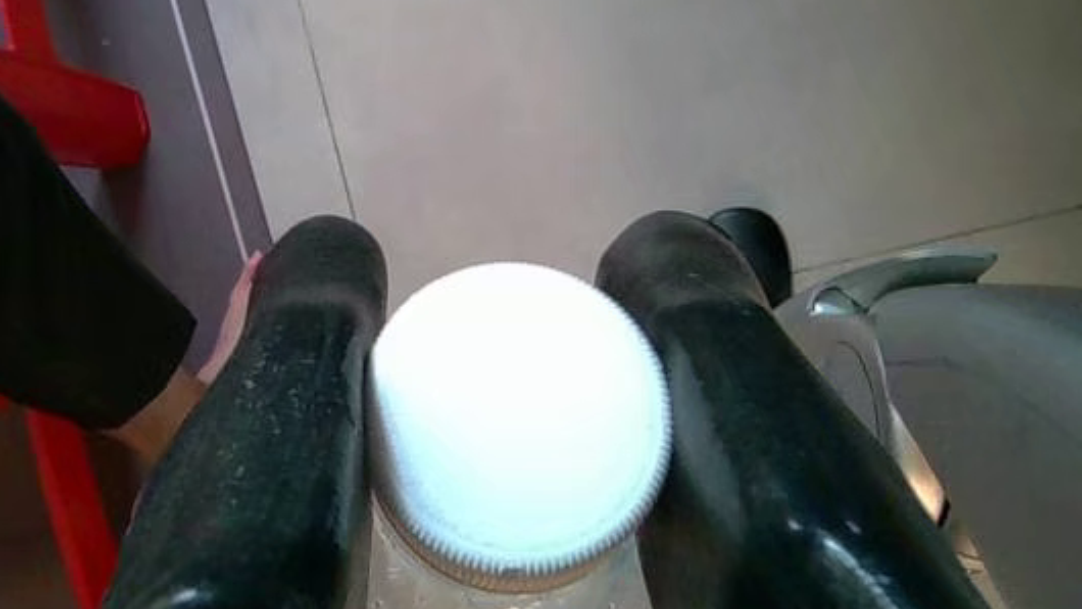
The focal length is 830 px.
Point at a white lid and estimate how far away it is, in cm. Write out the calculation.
Position in the image: (521, 399)
Edges: (519, 264), (519, 587)
Span in pixels = 587 − 264 = 323 px
Real span ≈ 2.9 cm
Depth = focal length × real span / span in pixels = 830 × 2.9 / 323 = 7.5 cm
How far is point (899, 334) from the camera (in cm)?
27.3
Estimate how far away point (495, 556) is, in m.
0.07
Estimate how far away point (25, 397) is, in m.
0.46
